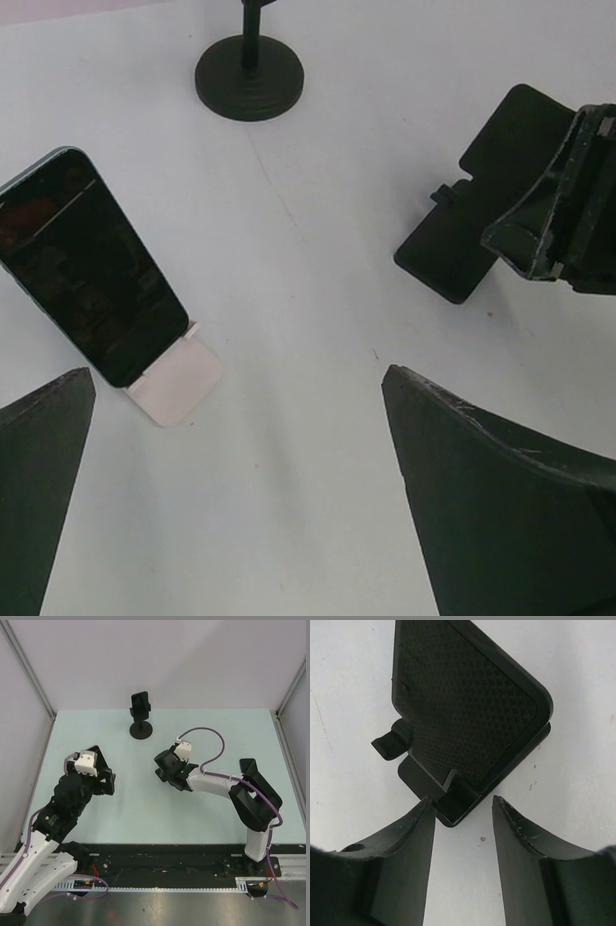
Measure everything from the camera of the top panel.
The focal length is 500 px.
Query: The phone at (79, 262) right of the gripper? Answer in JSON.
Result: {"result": false}
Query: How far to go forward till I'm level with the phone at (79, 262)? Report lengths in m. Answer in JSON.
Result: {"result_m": 0.121}
